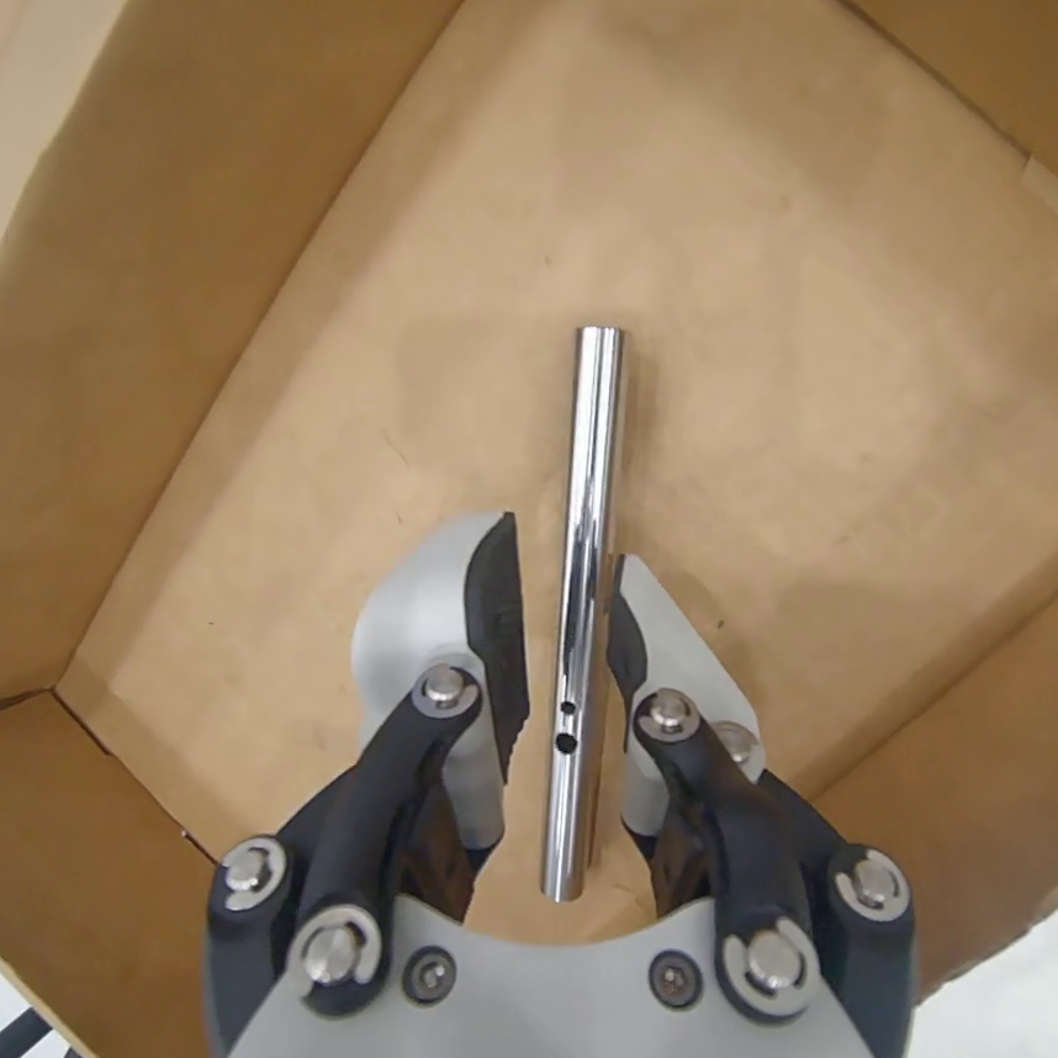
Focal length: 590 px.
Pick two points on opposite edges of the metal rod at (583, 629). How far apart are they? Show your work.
True span ≈ 14.9 cm
Opposite edges: (566, 902), (603, 327)
Span in pixels = √((603 − 566)² + (902 − 327)²) = 576 px
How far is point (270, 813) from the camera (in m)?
0.20
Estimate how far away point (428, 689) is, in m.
0.09
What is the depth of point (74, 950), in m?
0.15
